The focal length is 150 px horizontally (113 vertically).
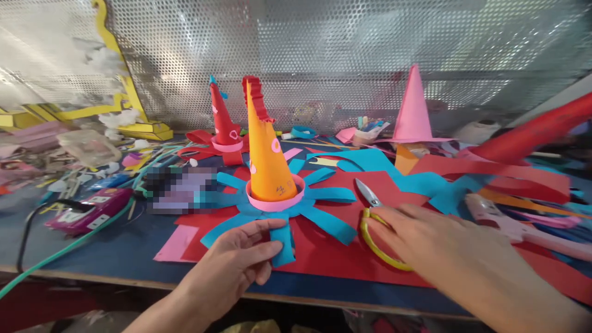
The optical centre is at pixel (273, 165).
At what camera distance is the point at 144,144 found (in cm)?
51.5

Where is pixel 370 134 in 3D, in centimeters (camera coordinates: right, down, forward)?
(29.9, -12.8, 45.1)

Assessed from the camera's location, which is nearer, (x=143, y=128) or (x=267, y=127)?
(x=267, y=127)

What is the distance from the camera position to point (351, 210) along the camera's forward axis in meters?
0.28

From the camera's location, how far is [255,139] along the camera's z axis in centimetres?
19.3

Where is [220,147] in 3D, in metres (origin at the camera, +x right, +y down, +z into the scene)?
(-0.177, -0.079, 0.488)

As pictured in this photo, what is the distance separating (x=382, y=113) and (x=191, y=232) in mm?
822

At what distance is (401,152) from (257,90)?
0.45 metres

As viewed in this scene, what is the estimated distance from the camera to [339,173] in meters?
0.37

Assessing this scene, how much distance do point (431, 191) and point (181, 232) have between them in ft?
1.58

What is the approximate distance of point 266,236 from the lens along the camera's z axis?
0.22 m

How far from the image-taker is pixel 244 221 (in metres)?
0.24

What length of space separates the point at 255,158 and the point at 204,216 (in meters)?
0.18

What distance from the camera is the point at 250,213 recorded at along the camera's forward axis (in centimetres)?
25.6

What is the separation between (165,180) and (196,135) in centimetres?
22.7

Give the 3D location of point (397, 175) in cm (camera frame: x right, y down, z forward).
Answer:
(29.4, 3.1, 34.4)

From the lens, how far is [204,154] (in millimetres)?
460

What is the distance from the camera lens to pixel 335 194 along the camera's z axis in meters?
0.29

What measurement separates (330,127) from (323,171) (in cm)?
38.4
